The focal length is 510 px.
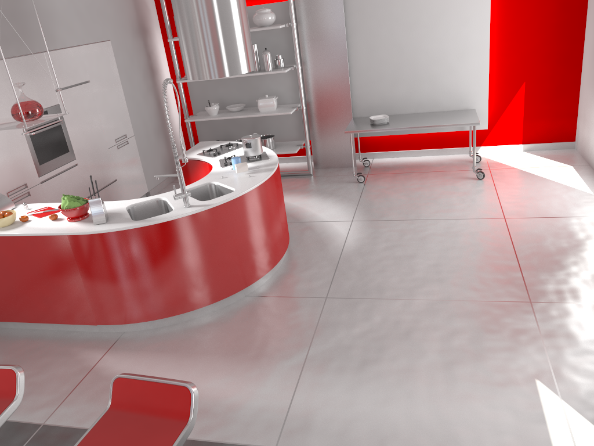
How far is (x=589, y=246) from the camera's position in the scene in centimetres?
432

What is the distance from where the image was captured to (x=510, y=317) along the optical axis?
11.7ft

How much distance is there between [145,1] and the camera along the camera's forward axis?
6941mm

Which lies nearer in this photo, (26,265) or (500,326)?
(500,326)

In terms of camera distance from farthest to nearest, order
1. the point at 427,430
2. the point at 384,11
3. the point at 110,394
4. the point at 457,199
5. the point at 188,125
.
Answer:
the point at 188,125 > the point at 384,11 > the point at 457,199 > the point at 427,430 > the point at 110,394

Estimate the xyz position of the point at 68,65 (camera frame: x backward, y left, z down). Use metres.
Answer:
(-5.46, 2.43, -1.66)

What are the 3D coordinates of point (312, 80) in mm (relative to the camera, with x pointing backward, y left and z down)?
(-6740, -201, -1866)

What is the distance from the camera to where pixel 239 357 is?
353 cm

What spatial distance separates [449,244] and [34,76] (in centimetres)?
426

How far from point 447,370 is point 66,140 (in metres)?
4.41

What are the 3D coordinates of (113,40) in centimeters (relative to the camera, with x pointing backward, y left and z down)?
(-624, 222, -221)

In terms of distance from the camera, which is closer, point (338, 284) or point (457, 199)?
point (338, 284)

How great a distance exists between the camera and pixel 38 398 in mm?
3393

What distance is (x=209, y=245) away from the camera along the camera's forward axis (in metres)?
3.88

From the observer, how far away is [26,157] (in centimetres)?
488

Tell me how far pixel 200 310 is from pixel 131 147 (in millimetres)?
3295

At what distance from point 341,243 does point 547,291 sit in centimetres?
186

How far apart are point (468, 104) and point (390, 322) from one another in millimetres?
3860

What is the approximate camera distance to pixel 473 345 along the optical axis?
334cm

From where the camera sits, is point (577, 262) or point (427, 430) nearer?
point (427, 430)

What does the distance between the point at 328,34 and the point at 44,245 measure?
4326 mm

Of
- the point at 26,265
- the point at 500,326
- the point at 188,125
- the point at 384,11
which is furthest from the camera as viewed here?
the point at 188,125

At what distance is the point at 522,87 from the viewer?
6530 millimetres
